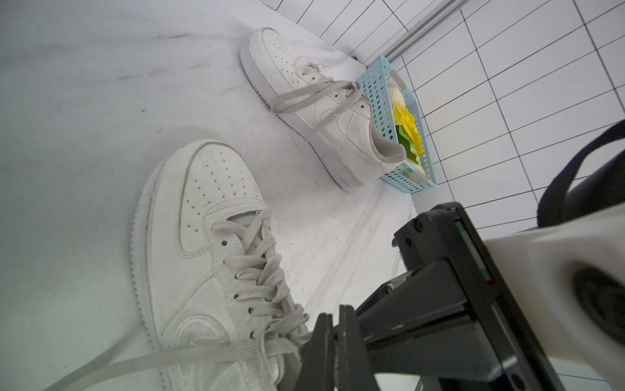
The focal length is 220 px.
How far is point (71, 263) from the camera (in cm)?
14.9
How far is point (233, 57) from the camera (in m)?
0.30
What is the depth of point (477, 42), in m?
0.54
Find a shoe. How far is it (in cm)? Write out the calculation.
Pixel: (322, 106)
Edges: (293, 128), (346, 81)
Apparent size = √((346 - 293)² + (128 - 81)²) = 71 px
Actual size ≈ 9.9 cm
Distance = focal length · actual size / apparent size = 220 · 9.9 / 71 = 30.7 cm
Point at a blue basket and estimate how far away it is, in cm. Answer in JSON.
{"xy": [404, 178], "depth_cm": 50.1}
